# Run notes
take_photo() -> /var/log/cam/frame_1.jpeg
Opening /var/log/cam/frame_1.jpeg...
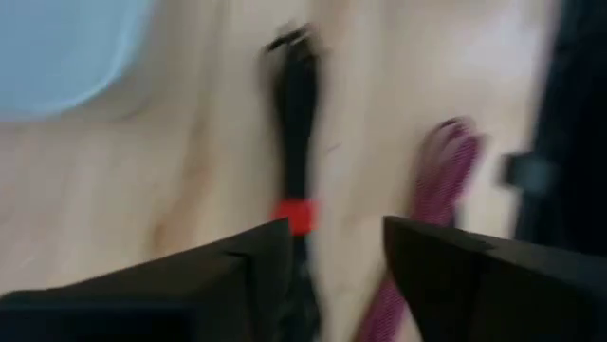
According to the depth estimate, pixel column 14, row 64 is 123 millimetres from the camera.
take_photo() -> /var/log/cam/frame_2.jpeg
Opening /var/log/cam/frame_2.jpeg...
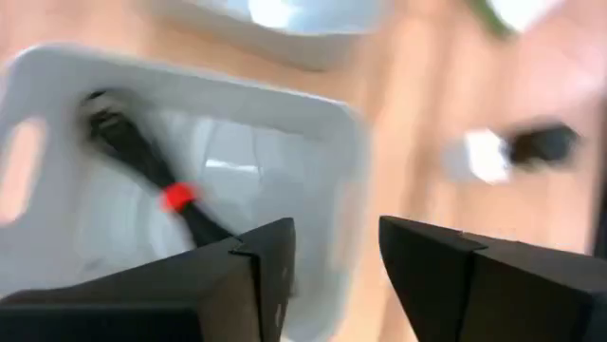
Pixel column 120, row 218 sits 224 millimetres from the camera.
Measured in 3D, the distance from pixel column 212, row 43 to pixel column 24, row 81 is 120 millimetres.
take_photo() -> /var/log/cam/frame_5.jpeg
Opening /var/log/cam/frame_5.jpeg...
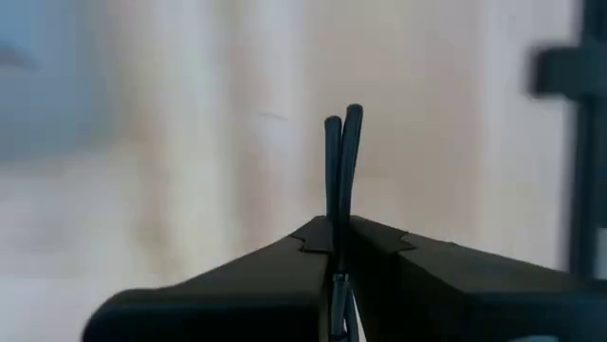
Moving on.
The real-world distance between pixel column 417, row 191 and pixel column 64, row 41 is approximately 210 millimetres.
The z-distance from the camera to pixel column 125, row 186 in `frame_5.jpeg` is 181 millimetres.
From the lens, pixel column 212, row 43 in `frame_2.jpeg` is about 236 millimetres away.
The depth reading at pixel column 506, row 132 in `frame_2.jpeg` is 267 millimetres.
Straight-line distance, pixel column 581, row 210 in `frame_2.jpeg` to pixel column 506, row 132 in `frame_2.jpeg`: 102 millimetres.
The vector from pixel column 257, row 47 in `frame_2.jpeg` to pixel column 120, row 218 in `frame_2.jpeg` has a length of 162 millimetres.
